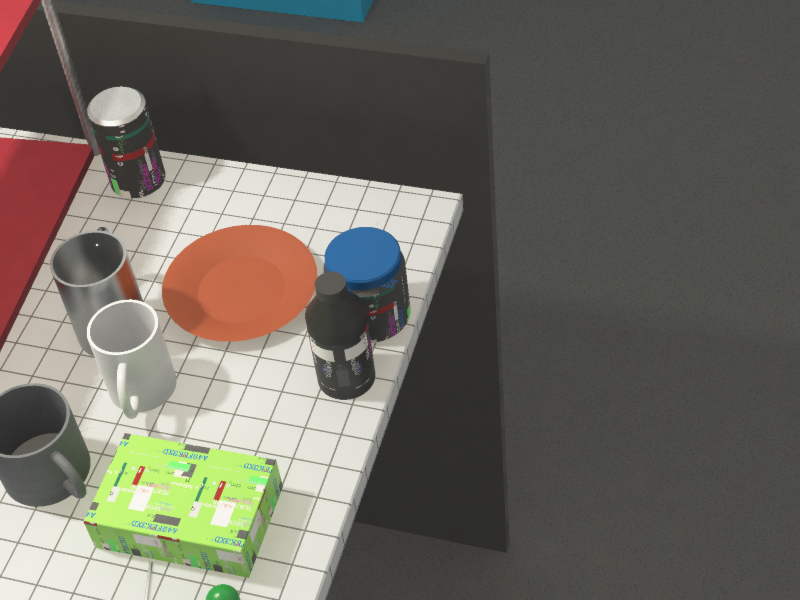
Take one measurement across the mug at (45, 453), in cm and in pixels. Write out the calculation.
Real span ≈ 11.7 cm
Endpoints: (45, 385), (45, 505)
Apparent span = 505 − 385 = 120 px
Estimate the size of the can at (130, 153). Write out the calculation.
Real span ≈ 13.3 cm
Endpoints: (110, 88), (144, 196)
Apparent span = √((144 − 110)² + (196 − 88)²) = 113 px
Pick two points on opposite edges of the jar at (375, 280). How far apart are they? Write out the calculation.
Real span ≈ 11.7 cm
Endpoints: (343, 232), (405, 323)
Apparent span = √((405 − 343)² + (323 − 232)²) = 110 px
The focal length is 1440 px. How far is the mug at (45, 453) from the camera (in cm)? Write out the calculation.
Distance from the camera = focal length × real span ÷ apparent span = 1440 × 11.7 ÷ 120 = 140.4 cm
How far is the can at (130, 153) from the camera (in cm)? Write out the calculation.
Distance from the camera = focal length × real span ÷ apparent span = 1440 × 13.3 ÷ 113 = 169.5 cm
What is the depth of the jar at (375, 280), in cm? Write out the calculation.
Distance from the camera = focal length × real span ÷ apparent span = 1440 × 11.7 ÷ 110 = 153.2 cm
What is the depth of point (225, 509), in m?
1.34
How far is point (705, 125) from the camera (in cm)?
304.2
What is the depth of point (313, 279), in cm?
156.0
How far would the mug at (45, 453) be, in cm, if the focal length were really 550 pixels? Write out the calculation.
Distance from the camera = focal length × real span ÷ apparent span = 550 × 11.7 ÷ 120 = 53.6 cm
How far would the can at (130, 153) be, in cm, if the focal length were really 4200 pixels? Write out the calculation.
Distance from the camera = focal length × real span ÷ apparent span = 4200 × 13.3 ÷ 113 = 494.3 cm
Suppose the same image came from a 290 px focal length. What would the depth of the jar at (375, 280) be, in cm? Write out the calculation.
Distance from the camera = focal length × real span ÷ apparent span = 290 × 11.7 ÷ 110 = 30.8 cm
